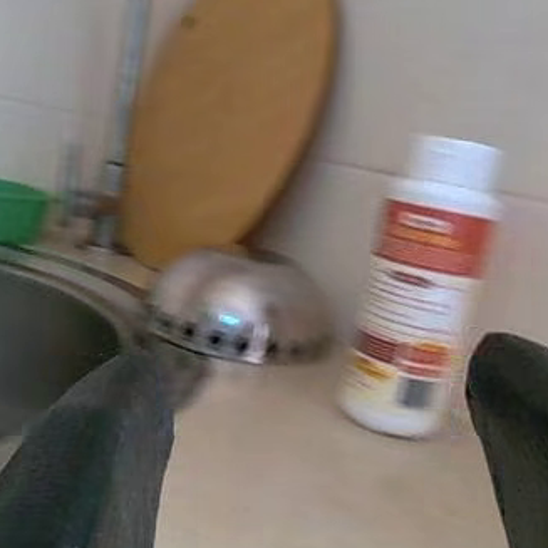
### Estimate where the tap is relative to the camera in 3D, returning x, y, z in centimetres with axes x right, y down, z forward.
(-14.8, -10.0, 60.0)

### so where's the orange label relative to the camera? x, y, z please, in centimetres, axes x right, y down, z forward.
(7.1, -3.6, 30.7)

